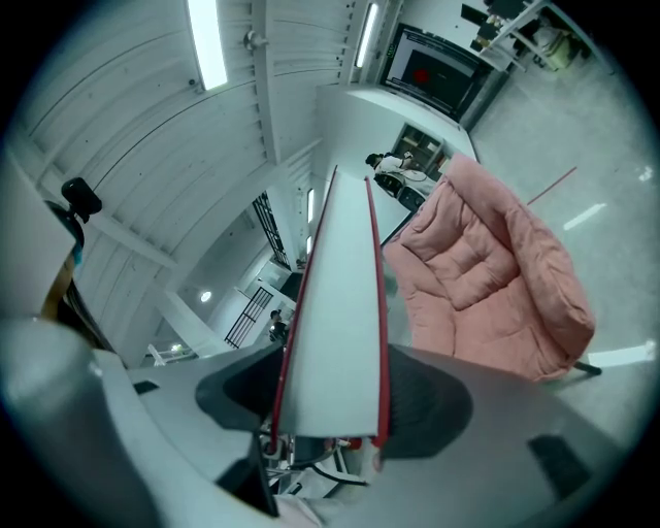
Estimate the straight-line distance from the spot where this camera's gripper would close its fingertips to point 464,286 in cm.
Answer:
75.1

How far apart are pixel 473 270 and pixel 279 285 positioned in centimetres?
650.6

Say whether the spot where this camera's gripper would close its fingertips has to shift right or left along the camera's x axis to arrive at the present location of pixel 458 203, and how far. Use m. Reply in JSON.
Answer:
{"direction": "right", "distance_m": 0.528}

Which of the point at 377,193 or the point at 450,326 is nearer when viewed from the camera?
the point at 450,326

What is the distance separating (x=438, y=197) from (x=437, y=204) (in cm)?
3.2

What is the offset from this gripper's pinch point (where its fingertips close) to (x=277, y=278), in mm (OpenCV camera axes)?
(-2275, 423, 6284)

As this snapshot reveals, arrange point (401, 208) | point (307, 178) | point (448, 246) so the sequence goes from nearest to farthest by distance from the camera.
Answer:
1. point (448, 246)
2. point (401, 208)
3. point (307, 178)

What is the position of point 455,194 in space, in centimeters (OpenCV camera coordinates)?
(51.0, -30.4, 51.0)

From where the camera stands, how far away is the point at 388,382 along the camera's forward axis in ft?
0.240

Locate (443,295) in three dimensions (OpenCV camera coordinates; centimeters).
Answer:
(53.4, 13.2, 64.4)

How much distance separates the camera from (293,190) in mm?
3248

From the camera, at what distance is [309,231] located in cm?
517.9

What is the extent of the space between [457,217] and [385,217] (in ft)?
10.408

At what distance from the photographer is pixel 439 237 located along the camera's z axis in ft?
2.017

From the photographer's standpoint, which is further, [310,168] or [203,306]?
[203,306]

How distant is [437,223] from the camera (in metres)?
0.596

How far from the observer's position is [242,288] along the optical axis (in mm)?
6140

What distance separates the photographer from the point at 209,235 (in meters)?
1.656

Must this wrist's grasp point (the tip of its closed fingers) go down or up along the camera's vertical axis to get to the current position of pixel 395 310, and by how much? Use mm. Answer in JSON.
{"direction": "down", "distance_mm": 457}

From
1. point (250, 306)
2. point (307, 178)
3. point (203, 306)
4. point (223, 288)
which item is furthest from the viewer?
point (250, 306)

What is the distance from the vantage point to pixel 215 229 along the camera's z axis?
168.6cm

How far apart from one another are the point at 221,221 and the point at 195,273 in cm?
373.0

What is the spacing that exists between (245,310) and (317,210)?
5.105 m

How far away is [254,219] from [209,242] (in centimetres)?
358.9

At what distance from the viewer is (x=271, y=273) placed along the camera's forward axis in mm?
6384

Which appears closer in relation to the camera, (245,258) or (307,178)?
(307,178)

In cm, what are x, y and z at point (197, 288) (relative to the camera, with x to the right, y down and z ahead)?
(-448.4, 68.4, 424.0)
